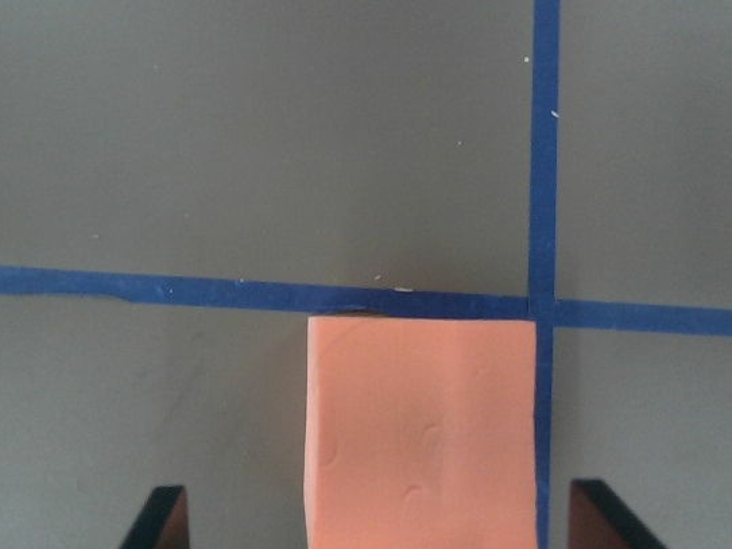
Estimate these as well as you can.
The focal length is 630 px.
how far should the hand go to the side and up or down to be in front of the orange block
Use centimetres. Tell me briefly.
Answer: That's 1.2 cm to the right and 0.9 cm up.
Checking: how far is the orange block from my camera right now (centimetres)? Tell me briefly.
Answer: Roughly 16.0 cm.
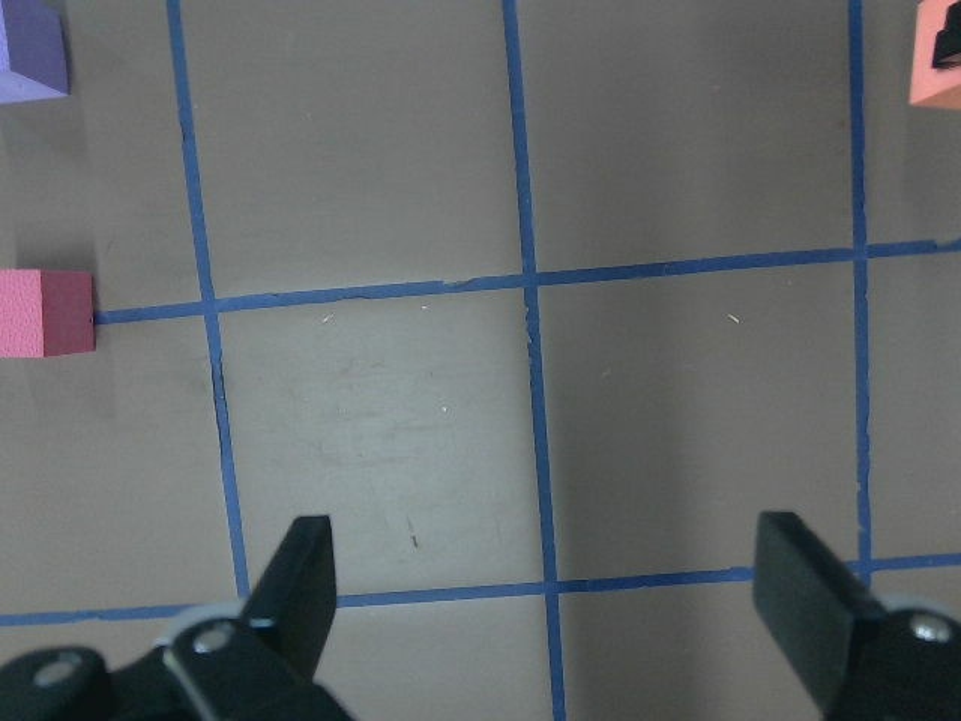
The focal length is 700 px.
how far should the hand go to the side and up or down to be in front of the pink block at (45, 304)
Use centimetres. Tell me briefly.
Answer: That's 31.9 cm to the left and 1.0 cm up.
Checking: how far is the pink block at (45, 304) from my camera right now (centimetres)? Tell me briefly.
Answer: Roughly 47.0 cm.
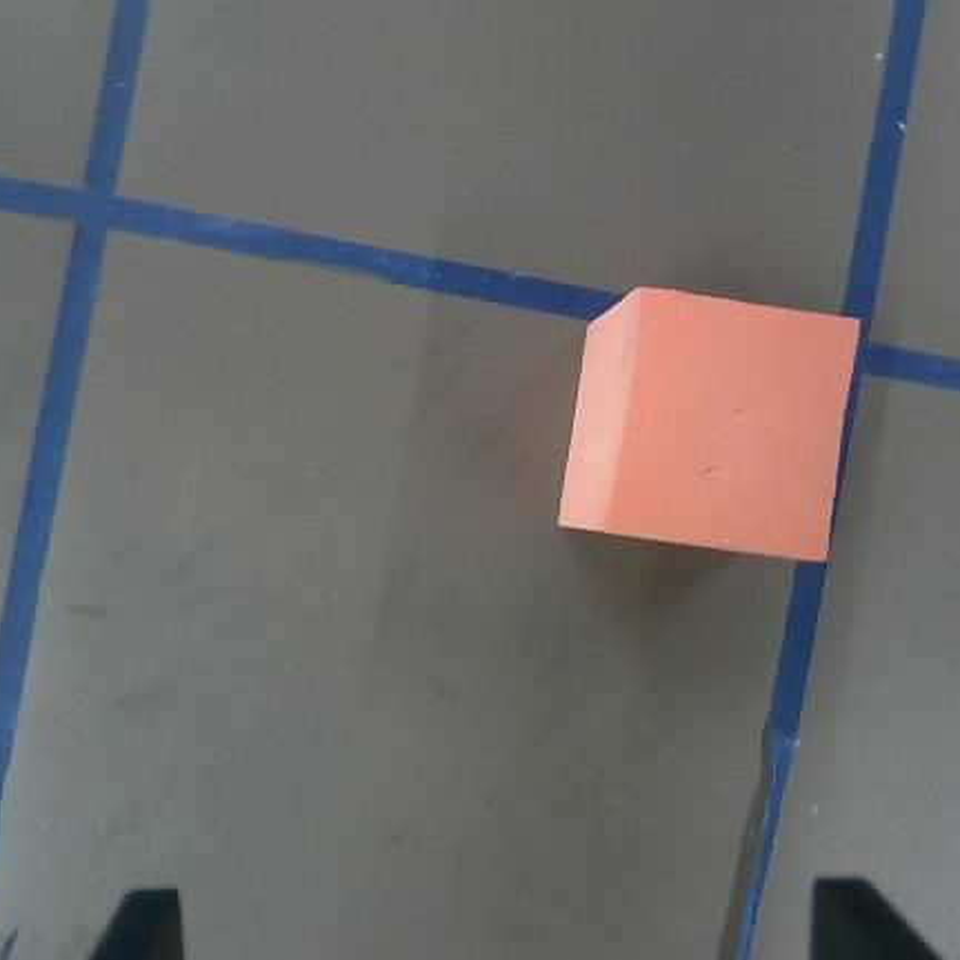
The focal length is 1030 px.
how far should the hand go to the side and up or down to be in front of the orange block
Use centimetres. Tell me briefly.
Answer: That's 6.1 cm to the right and 7.3 cm up.
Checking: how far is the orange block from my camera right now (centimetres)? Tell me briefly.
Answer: Roughly 25.9 cm.
